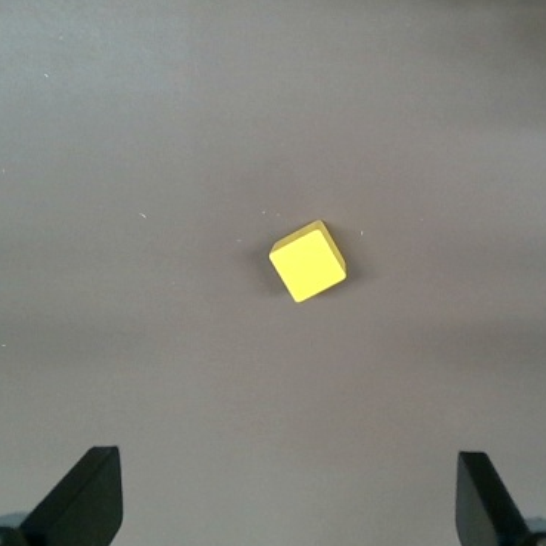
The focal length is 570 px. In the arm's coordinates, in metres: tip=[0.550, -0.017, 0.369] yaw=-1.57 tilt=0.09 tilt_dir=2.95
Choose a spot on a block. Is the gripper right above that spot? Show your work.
Block: at (307, 261)
Spot straight below the gripper: (321, 251)
Offset right in the picture ≈ -0.012 m
Offset up in the picture ≈ -0.008 m
Picture right, in the arm's axes = (cos(yaw), sin(yaw)) = (cos(-1.57), sin(-1.57)) = (0.001, -1.000)
Picture up, in the arm's axes = (-sin(yaw), cos(yaw)) = (1.000, 0.001)
Move = offset right · picture right + offset up · picture up = -0.012 · (0.001, -1.000) + (-0.008) · (1.000, 0.001) = (-0.008, 0.012) m
New position = tip + move = (0.550, -0.017) + (-0.008, 0.012) = (0.542, -0.005) m
Length of the move = √((-0.008)² + 0.012²) = 0.014 m
Lined up (within 0.02 m)? 0.014 < 0.02, so yes
